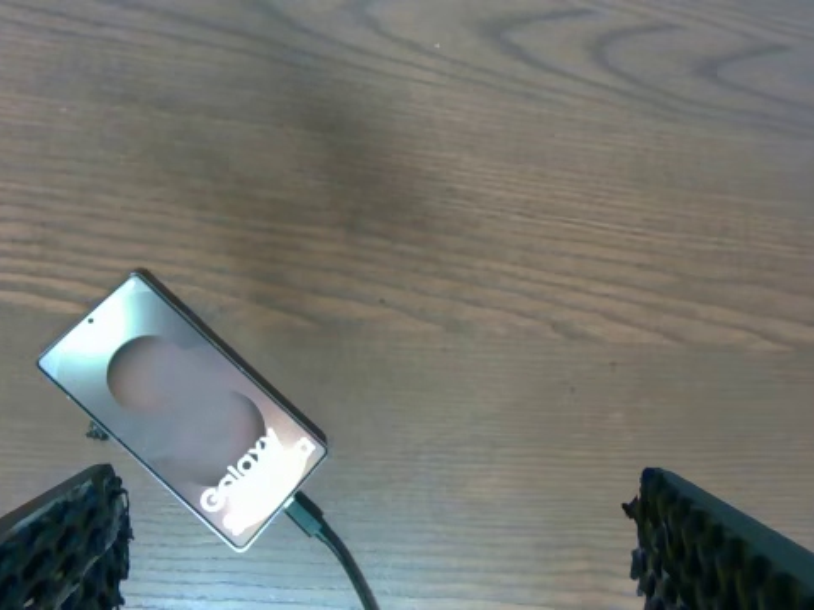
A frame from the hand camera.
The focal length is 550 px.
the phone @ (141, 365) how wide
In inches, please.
About 3.2 inches across.
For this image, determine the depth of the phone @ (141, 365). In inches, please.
Maybe 12.9 inches.
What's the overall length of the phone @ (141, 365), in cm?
About 16.3 centimeters.
